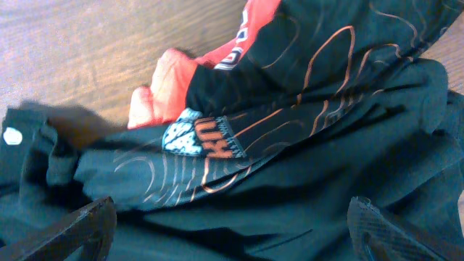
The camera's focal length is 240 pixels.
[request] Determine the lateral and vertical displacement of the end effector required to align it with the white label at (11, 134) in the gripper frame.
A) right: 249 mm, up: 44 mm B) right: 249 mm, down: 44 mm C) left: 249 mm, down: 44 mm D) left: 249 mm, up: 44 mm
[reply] C
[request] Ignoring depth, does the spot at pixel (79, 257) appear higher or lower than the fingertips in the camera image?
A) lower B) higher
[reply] A
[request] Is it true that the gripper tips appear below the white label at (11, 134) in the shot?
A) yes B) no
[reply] A
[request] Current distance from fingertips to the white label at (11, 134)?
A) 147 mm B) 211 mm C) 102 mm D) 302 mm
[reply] D
